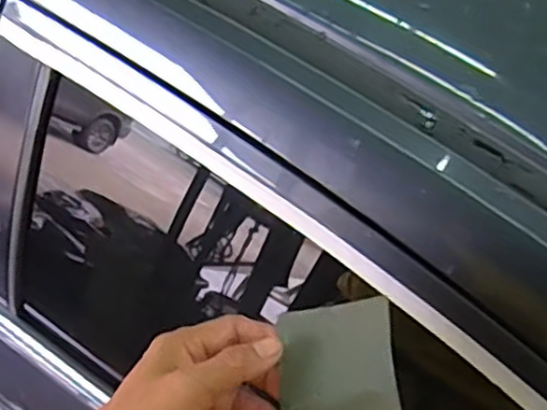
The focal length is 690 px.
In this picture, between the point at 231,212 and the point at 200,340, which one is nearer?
the point at 200,340

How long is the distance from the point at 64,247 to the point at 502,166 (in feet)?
5.509

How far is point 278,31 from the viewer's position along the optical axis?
1.840 feet

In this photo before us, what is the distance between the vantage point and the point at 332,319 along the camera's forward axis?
413 mm

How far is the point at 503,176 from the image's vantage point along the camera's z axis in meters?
0.512

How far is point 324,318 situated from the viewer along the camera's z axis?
41.7 centimetres

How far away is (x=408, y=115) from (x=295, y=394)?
0.765ft

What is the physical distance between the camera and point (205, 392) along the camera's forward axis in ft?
1.232

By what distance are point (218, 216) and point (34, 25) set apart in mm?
1270

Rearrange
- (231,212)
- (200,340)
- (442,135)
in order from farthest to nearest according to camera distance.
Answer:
(231,212) > (442,135) > (200,340)

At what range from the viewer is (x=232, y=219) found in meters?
1.883

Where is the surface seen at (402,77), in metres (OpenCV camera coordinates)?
(0.096, -0.096, 0.537)

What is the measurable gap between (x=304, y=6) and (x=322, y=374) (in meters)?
0.305

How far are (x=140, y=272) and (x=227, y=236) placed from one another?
0.894 ft

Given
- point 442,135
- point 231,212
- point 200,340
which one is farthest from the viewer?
point 231,212

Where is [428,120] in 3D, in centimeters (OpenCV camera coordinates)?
(11.3, -6.2, 52.3)

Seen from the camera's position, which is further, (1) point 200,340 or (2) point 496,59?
(2) point 496,59

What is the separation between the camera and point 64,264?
1.998 metres

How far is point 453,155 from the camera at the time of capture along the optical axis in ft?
1.698

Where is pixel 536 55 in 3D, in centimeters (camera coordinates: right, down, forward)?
(19.7, -11.2, 54.6)

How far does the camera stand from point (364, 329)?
0.395 meters

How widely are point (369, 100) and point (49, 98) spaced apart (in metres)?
0.315

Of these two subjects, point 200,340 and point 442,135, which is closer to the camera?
point 200,340
